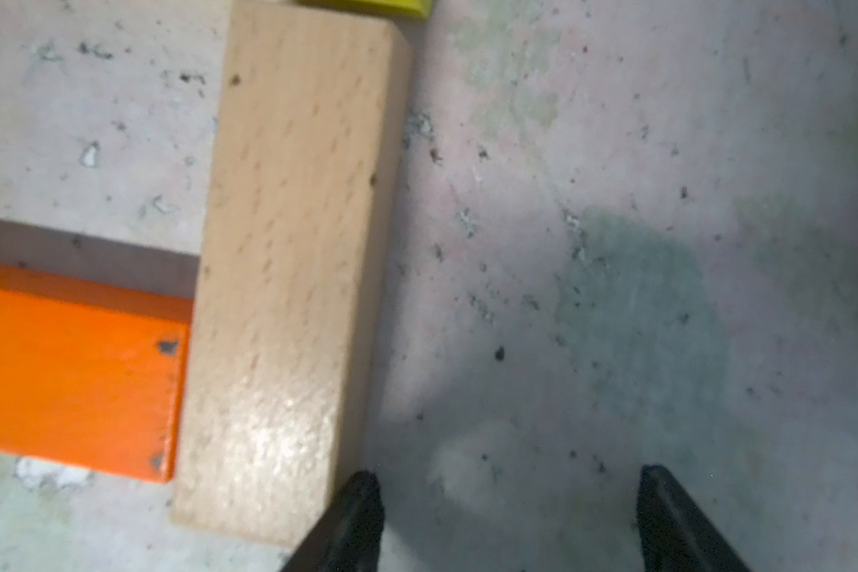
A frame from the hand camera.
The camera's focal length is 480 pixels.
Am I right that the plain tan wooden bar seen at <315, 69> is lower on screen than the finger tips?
no
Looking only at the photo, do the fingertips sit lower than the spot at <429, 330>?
yes
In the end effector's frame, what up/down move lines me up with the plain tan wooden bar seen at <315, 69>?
up 7.2 cm
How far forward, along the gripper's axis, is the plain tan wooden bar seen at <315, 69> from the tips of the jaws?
2.2 cm
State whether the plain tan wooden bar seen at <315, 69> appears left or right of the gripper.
left
